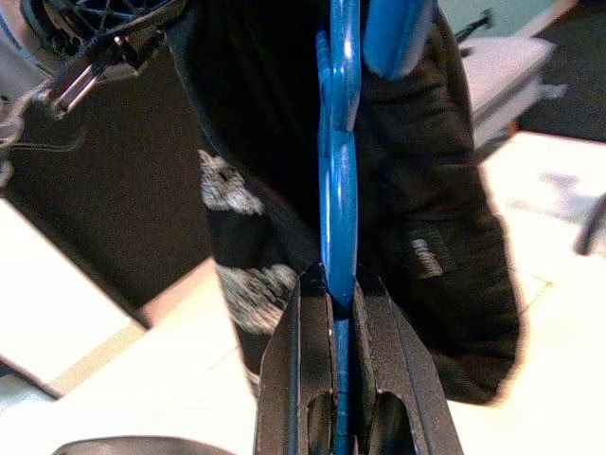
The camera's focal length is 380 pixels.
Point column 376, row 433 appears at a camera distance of 2.7 in.
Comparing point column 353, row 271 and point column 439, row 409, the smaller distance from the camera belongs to point column 439, row 409.
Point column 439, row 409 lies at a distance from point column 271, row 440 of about 1.2 in.
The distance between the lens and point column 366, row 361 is 2.7 in.
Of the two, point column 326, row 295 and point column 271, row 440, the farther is point column 326, row 295.
